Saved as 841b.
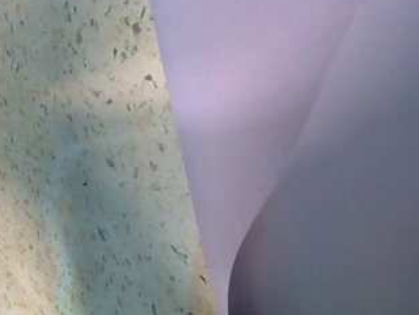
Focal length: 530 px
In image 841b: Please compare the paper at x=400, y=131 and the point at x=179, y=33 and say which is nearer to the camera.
The paper at x=400, y=131
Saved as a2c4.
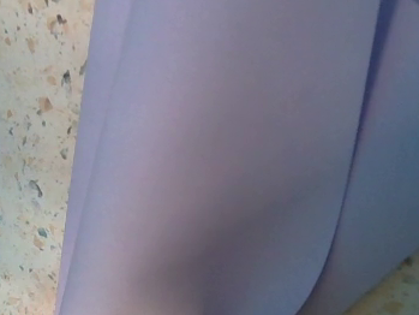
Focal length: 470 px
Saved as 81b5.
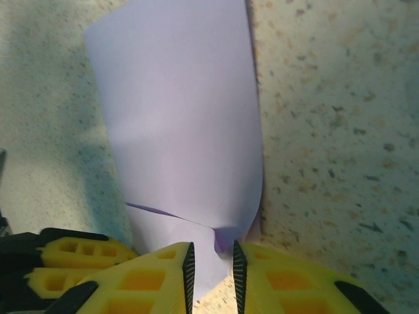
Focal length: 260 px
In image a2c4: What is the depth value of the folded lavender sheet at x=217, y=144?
7.7 cm
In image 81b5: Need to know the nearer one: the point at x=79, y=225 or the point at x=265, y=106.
The point at x=265, y=106
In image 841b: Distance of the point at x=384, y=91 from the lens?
7.5 cm
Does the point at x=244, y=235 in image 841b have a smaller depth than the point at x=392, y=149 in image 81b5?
No
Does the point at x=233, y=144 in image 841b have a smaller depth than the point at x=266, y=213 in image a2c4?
No
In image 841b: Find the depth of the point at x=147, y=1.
11.9 cm
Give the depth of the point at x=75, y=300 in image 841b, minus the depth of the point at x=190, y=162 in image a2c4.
11.2 cm
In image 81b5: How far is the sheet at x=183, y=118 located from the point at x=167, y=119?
1.1 cm
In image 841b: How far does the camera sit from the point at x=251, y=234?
10.3 cm
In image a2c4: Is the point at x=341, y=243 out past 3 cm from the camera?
Yes
